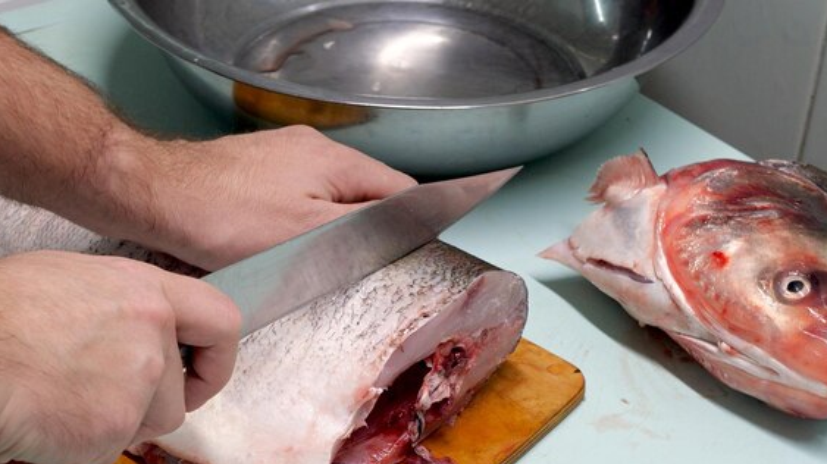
need width of the knife at (350, 247)
Answer in centimetres. Just the number.
3.7
camera to the knife at (350, 247) distance pls
Answer in centimetres. Just the number.
115.7
